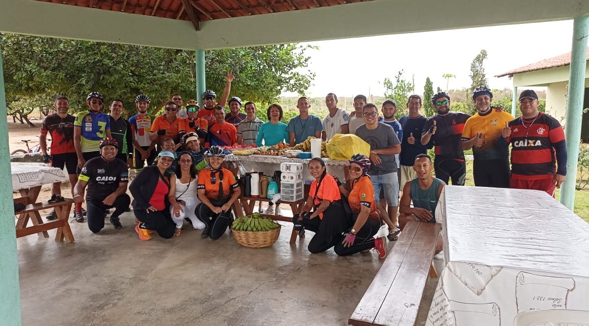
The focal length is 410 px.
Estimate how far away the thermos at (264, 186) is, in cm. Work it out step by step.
Edge pixels: (264, 174), (262, 197)
Real size across the view ≈ 31.0 cm
Apparent size = √((264 - 262)² + (197 - 174)²) = 23 px
Distance = focal length · real size / apparent size = 410 · 31.0 / 23 = 552.6 cm
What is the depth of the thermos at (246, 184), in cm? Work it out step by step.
Edge pixels: (246, 172), (246, 196)
Real size across the view ≈ 32.6 cm
Apparent size = 196 - 172 = 24 px
Distance = focal length · real size / apparent size = 410 · 32.6 / 24 = 556.9 cm
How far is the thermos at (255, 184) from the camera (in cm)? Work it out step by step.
Edge pixels: (255, 172), (254, 196)
Real size across the view ≈ 33.1 cm
Apparent size = √((255 - 254)² + (196 - 172)²) = 24 px
Distance = focal length · real size / apparent size = 410 · 33.1 / 24 = 565.5 cm
